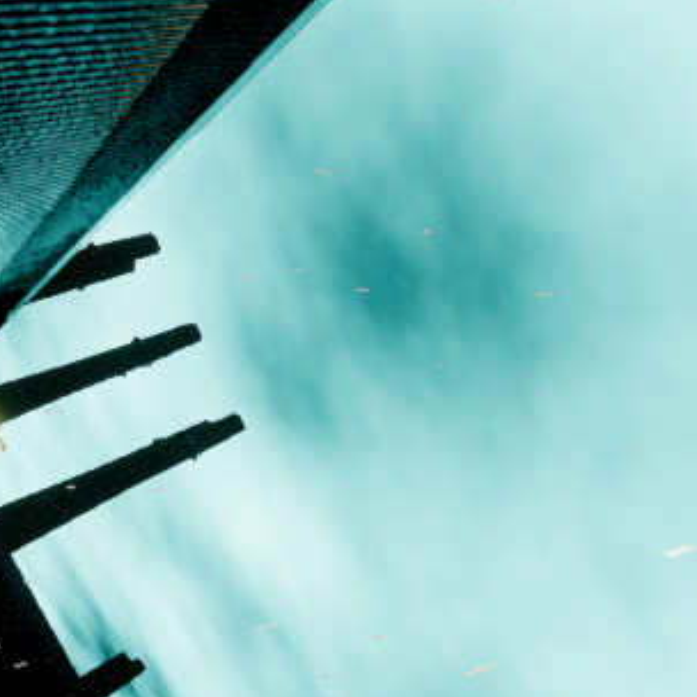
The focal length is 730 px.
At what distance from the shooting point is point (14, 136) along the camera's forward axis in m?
3.82

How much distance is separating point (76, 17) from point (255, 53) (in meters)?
0.59

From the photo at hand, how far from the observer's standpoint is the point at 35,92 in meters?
3.41

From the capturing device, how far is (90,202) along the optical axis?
15.6 feet

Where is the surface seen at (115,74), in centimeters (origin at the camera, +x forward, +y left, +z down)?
(348, 92, -114)

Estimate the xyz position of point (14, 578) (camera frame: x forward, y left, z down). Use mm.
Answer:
(55847, 22070, 16334)

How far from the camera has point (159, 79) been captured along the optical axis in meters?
3.61

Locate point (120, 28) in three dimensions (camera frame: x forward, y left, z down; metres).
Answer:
(3.07, 0.79, -1.18)

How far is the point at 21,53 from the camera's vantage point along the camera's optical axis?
3025 mm

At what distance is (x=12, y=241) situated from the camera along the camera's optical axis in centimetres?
583

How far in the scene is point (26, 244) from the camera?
5.95 m

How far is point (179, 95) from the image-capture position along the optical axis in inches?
139

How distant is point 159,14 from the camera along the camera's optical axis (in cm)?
306
